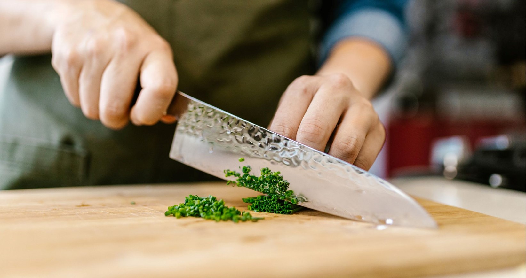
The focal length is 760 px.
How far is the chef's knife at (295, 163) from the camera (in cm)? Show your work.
Edge pixels: (168, 112), (436, 225)
Actual span across the view ≈ 17.2 cm
Span in the image = sqrt((436 - 168)^2 + (225 - 112)^2) = 291 px
Distance from the camera = focal length * actual span / span in the image = 760 * 17.2 / 291 = 44.9 cm
